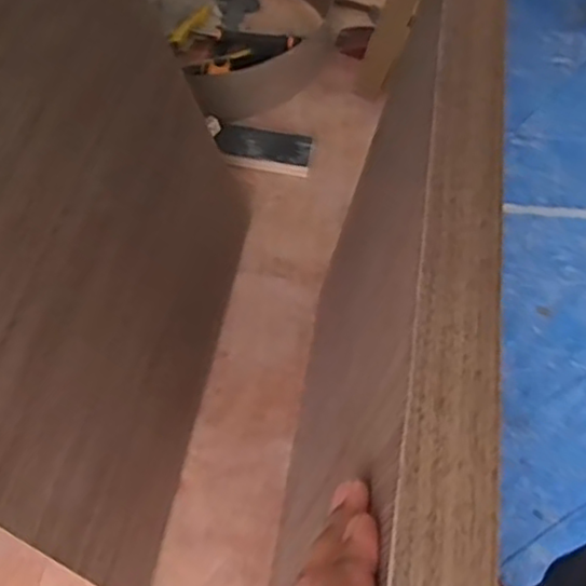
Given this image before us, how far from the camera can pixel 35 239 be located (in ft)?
1.59

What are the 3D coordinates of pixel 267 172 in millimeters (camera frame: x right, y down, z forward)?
(-35, -155, 903)

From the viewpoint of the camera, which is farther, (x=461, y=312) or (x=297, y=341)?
(x=297, y=341)

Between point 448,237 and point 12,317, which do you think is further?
point 12,317

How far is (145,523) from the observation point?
0.61 meters

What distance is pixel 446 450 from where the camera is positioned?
0.22 m

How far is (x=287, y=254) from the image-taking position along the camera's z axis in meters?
0.84

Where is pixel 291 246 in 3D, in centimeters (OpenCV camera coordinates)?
(-0.4, -5.6, 85.2)

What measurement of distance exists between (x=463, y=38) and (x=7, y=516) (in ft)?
1.28

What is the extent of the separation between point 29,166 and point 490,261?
1.113 ft

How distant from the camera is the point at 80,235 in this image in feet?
1.75

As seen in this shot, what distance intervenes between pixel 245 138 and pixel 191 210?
24.2 cm

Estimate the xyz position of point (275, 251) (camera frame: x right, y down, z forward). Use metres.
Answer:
(-0.023, -0.049, 0.844)

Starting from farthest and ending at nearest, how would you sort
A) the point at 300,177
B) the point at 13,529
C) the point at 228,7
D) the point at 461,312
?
the point at 228,7
the point at 300,177
the point at 13,529
the point at 461,312

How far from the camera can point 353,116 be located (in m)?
0.98

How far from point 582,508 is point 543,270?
53.7 cm

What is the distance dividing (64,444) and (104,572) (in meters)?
0.12

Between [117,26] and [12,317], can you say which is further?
[117,26]

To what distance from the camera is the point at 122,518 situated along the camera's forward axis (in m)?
0.58

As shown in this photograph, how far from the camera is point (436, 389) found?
23.1 centimetres

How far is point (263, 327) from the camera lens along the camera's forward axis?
30.95 inches

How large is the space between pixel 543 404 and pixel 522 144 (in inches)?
27.35

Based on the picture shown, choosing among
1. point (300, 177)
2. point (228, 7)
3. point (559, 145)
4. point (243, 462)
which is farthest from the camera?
point (559, 145)
